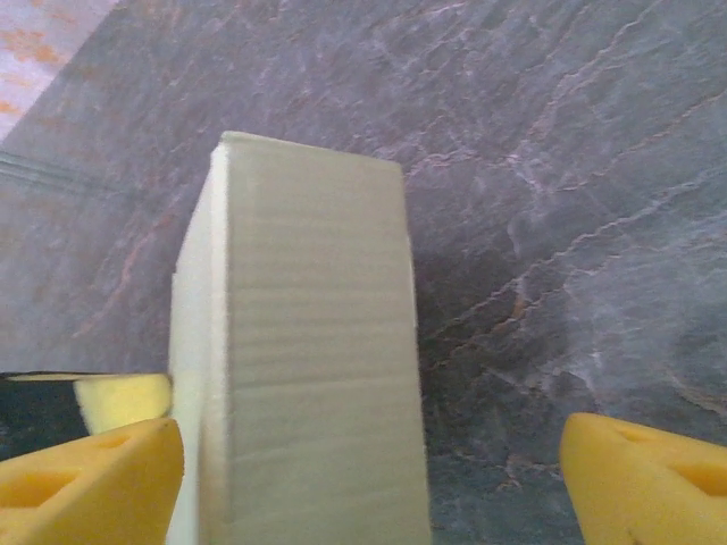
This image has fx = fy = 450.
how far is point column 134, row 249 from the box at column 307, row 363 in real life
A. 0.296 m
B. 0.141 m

A

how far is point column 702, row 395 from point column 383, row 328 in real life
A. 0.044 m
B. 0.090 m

B

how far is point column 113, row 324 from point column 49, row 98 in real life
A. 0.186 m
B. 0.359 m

B

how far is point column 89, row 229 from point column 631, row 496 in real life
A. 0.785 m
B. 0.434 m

B

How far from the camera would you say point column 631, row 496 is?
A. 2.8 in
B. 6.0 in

A

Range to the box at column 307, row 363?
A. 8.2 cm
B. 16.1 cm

A

